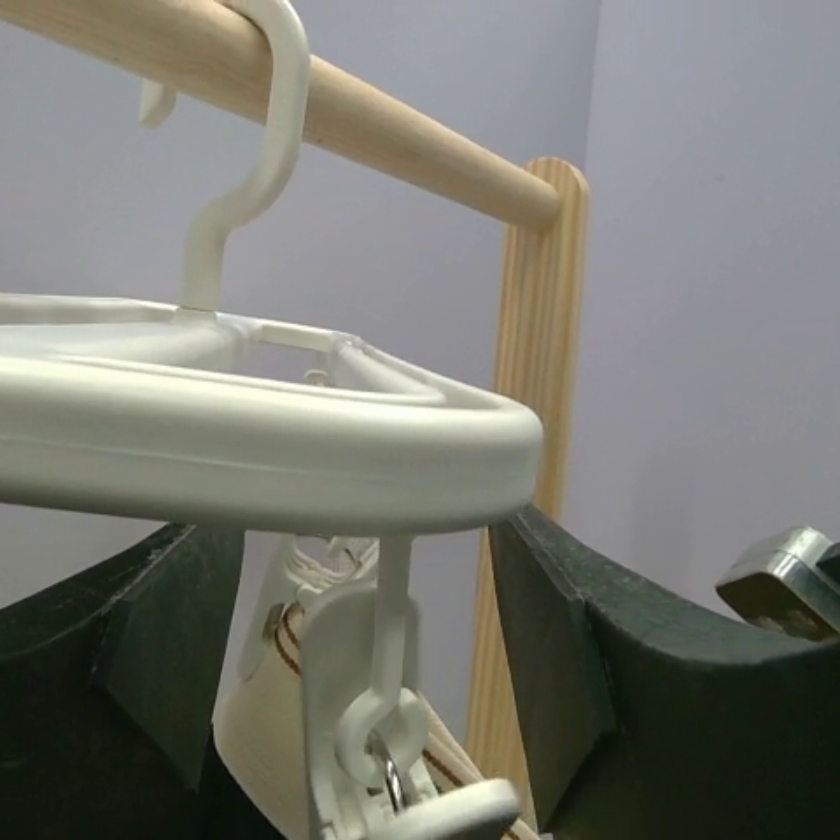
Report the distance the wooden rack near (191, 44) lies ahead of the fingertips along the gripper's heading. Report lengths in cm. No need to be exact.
13 cm

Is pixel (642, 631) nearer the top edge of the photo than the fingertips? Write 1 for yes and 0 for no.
0

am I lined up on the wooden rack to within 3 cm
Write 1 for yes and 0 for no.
0

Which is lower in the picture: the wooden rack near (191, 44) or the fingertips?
the fingertips

